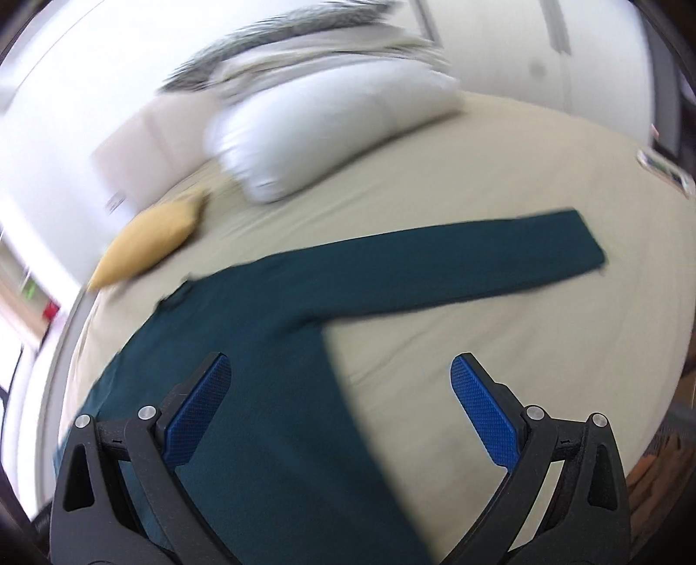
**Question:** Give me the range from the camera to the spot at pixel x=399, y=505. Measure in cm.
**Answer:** 15.9 centimeters

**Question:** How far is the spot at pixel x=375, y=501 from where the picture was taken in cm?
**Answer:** 16.7 centimeters

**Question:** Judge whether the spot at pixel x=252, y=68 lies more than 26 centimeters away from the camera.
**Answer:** yes

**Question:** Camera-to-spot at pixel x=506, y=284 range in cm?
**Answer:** 26.3 centimeters

